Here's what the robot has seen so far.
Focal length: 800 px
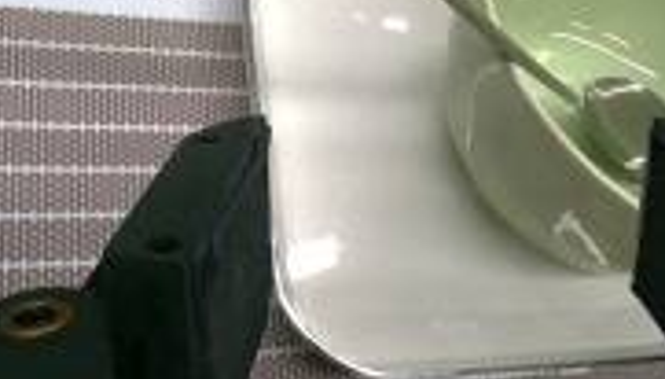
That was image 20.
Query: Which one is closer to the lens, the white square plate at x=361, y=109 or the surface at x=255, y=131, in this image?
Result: the surface at x=255, y=131
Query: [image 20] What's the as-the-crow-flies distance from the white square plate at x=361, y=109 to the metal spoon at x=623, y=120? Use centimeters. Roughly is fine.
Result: 8 cm
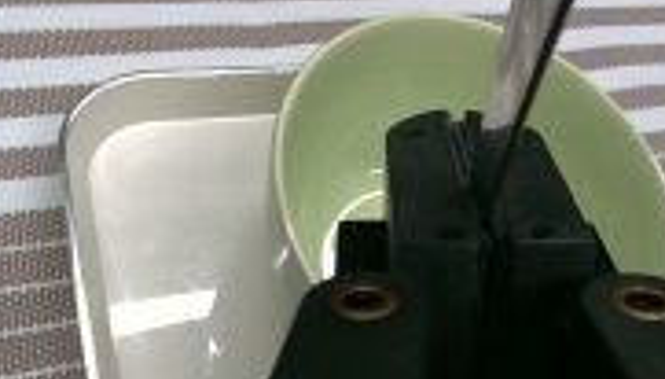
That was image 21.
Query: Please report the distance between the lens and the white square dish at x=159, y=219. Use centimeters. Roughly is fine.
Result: 25 cm
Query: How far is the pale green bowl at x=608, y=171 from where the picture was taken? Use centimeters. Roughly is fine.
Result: 24 cm
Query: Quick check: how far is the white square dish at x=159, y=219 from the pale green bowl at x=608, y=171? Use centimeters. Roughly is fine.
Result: 14 cm
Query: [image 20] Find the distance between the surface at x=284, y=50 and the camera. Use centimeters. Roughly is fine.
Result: 24 cm
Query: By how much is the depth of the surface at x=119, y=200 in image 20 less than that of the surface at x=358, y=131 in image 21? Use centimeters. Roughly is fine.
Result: 5 cm
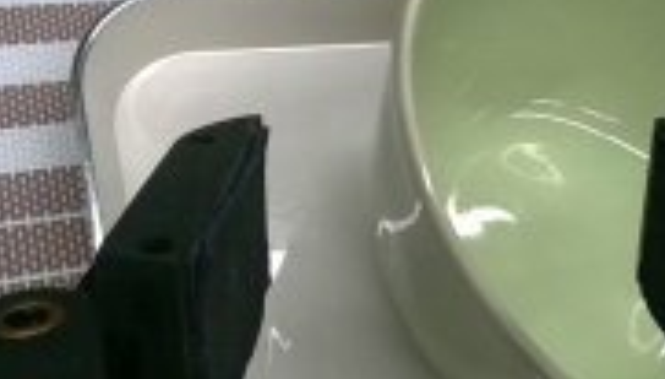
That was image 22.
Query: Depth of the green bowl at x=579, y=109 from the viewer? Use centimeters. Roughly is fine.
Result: 20 cm
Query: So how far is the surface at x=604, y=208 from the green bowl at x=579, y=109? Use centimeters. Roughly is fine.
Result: 3 cm
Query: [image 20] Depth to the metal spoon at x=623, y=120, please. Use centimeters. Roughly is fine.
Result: 24 cm
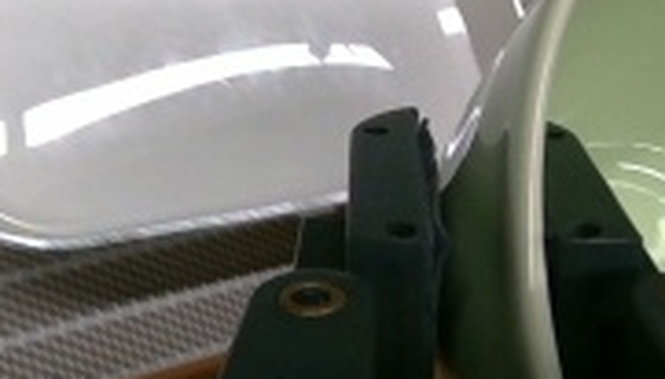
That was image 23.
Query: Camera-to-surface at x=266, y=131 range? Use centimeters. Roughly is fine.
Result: 19 cm
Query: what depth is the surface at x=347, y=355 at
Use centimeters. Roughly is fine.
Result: 6 cm
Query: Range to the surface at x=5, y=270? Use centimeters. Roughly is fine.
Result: 17 cm
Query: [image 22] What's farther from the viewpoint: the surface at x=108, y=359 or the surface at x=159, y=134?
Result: the surface at x=159, y=134
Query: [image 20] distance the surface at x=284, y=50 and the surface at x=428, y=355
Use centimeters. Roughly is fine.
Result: 10 cm
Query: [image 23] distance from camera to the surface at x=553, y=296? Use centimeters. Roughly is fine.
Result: 7 cm
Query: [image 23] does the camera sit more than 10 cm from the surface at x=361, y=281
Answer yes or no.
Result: no
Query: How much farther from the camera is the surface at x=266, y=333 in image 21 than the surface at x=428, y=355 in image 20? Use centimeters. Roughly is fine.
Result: 4 cm
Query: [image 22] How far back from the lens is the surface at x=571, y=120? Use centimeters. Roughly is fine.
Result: 20 cm
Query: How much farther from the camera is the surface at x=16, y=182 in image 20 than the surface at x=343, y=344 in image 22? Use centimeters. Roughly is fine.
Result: 3 cm
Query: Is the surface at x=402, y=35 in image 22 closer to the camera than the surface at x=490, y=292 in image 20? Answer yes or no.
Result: yes
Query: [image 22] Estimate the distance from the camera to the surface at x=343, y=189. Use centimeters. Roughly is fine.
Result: 19 cm
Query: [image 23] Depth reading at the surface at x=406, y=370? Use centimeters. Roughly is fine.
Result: 7 cm
